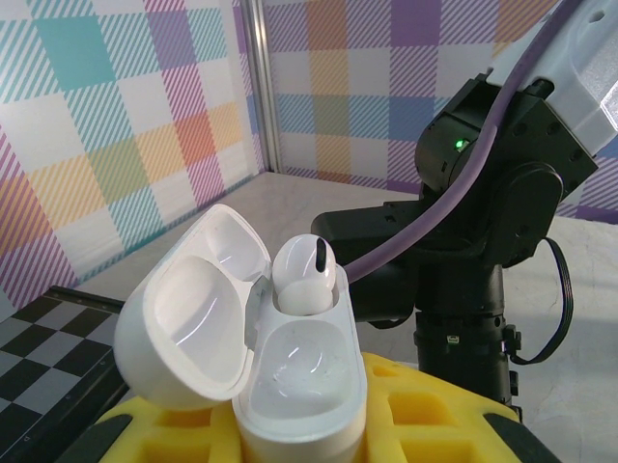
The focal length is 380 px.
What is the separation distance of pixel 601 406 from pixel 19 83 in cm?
72.3

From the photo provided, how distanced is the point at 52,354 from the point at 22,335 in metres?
0.060

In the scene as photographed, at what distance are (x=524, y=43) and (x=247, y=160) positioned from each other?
731 mm

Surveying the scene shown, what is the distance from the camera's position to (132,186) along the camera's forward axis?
0.640m

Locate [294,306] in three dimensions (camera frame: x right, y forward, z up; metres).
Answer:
(-0.002, 0.079, -0.015)

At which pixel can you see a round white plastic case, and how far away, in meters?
(300,387), 0.059 meters

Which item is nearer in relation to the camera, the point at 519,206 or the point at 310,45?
the point at 519,206

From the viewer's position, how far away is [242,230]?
3.79 inches

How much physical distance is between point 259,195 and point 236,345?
72.7cm

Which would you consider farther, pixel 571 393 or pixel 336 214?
pixel 571 393

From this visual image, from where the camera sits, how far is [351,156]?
0.848 metres

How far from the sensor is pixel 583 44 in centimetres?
17.2

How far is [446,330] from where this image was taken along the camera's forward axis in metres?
0.234

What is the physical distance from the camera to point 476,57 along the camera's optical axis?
637mm

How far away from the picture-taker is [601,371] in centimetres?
35.4

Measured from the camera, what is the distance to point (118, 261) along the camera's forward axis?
63.9cm

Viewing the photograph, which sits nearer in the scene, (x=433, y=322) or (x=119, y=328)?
(x=119, y=328)

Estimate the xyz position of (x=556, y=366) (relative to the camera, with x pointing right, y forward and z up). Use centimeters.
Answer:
(24.6, 36.5, -13.0)
